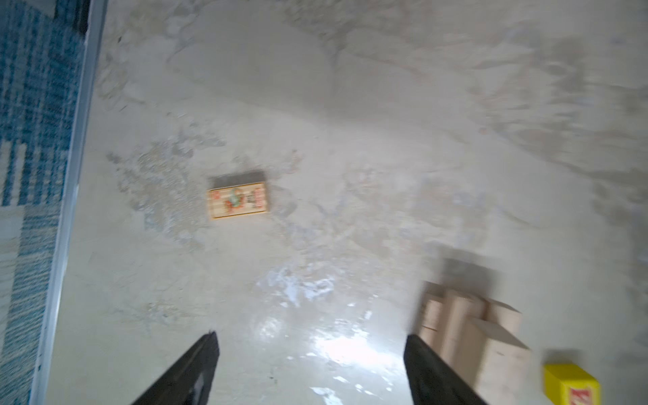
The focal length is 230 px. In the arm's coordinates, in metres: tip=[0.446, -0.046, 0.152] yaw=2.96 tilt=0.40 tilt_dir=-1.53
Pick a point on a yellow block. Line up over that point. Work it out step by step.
Yellow block: at (572, 387)
Where the gripper would land: (321, 237)
Error right in the image ≈ 0.214 m
Error up in the image ≈ -0.108 m
Image right, in the arm's axes = (cos(yaw), sin(yaw)) = (cos(2.96), sin(2.96)) = (-0.984, 0.181)
Image up, in the arm's axes = (-sin(yaw), cos(yaw)) = (-0.181, -0.984)
Move = error right × image right + error up × image up = 0.214 × (-0.984, 0.181) + (-0.108) × (-0.181, -0.984) = (-0.191, 0.145) m
New position = tip + move = (0.446, -0.046) + (-0.191, 0.145) = (0.255, 0.099) m
Distance to move = √((-0.191)² + 0.145²) = 0.240 m
Lined up before moving (within 0.02 m)? 0.240 ≥ 0.02, so no
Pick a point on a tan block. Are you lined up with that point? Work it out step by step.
Tan block: at (491, 361)
Where the gripper would land: (321, 237)
Error right in the image ≈ 0.120 m
Error up in the image ≈ -0.061 m
Image right, in the arm's axes = (cos(yaw), sin(yaw)) = (cos(2.96), sin(2.96)) = (-0.984, 0.181)
Image up, in the arm's axes = (-sin(yaw), cos(yaw)) = (-0.181, -0.984)
Move = error right × image right + error up × image up = 0.120 × (-0.984, 0.181) + (-0.061) × (-0.181, -0.984) = (-0.107, 0.082) m
New position = tip + move = (0.446, -0.046) + (-0.107, 0.082) = (0.339, 0.036) m
Distance to move = √((-0.107)² + 0.082²) = 0.135 m
Lined up (within 0.02 m)? 0.135 ≥ 0.02, so no
